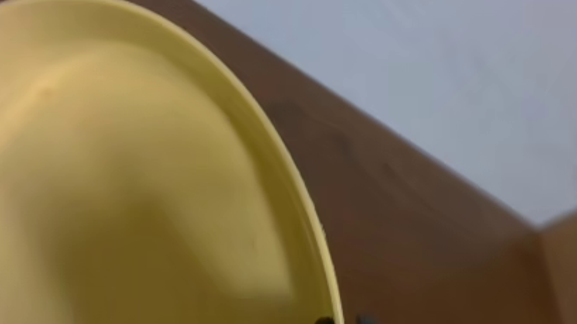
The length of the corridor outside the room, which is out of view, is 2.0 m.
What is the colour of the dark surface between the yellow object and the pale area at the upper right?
The dark surface is brown.
I'm trying to figure out if the yellow plate near (x=103, y=220) or the white wall near (x=484, y=52) is closer to the camera. Which?
yellow plate
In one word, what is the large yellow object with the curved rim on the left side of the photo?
Bowl
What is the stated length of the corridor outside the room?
The stated length of the corridor is 2.0 m.
Which is closer to the camera if you compare pixel (x=16, y=95) and pixel (x=447, y=161)?
pixel (x=16, y=95)
How far does pixel (x=141, y=278) lie from the point of view of this shot in cm? Roughly is fine.
13
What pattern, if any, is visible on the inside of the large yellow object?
Plain, with no pattern
